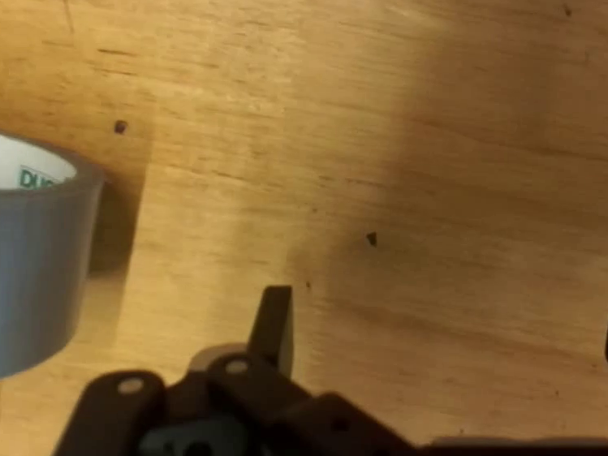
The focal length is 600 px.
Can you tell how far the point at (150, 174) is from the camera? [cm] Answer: 20.8
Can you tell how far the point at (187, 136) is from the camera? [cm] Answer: 20.3
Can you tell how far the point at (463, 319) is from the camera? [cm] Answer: 20.7
